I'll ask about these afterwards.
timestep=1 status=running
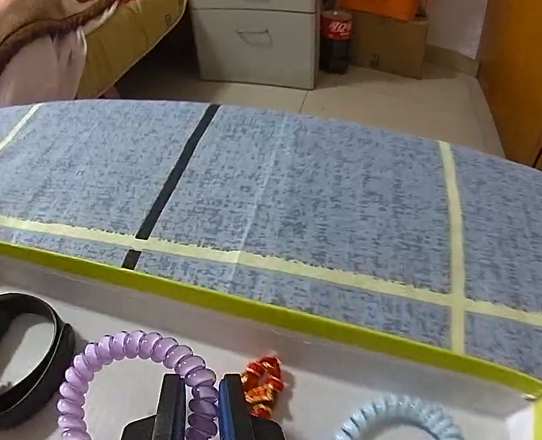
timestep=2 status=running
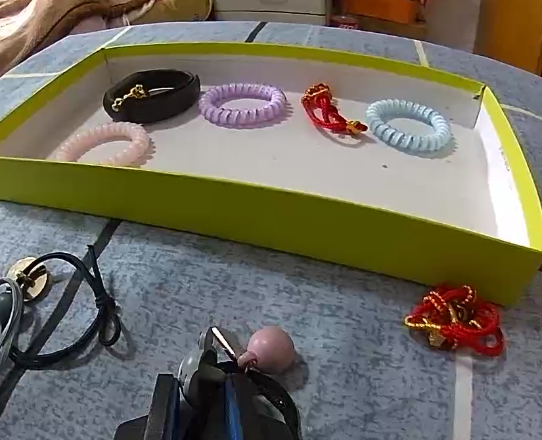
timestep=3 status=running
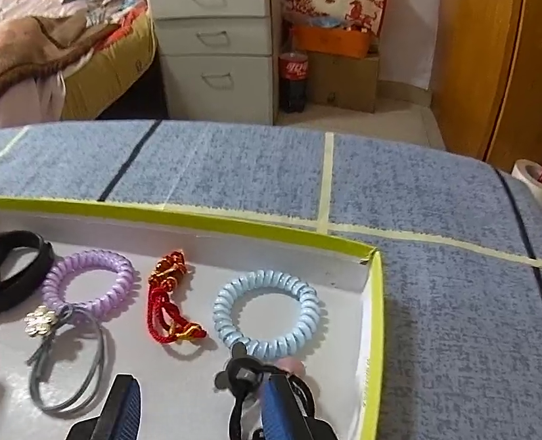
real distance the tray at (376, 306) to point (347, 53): 1.402m
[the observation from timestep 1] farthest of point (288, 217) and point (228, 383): point (288, 217)
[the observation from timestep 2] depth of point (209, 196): 0.147m
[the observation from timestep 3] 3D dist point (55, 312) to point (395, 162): 0.263m
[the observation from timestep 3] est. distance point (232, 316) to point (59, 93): 0.850m
